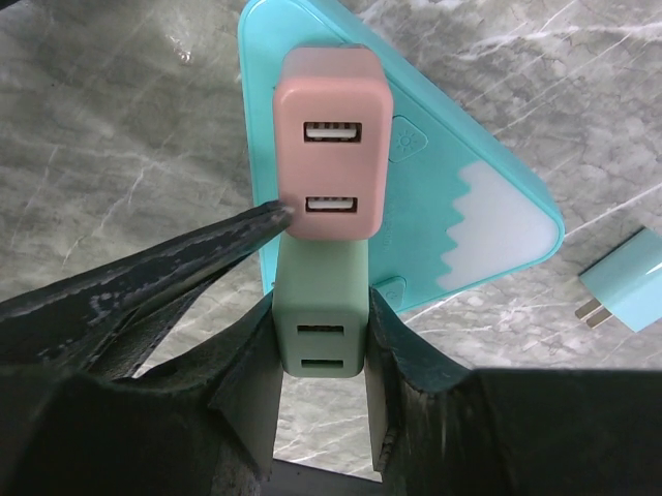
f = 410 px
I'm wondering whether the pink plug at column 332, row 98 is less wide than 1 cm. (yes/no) no
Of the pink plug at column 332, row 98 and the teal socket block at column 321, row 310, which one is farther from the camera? the teal socket block
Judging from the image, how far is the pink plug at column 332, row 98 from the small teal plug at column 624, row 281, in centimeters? 19.6 cm
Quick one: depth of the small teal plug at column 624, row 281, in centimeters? 20.4 cm
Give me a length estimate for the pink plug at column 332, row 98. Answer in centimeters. 4.7 cm
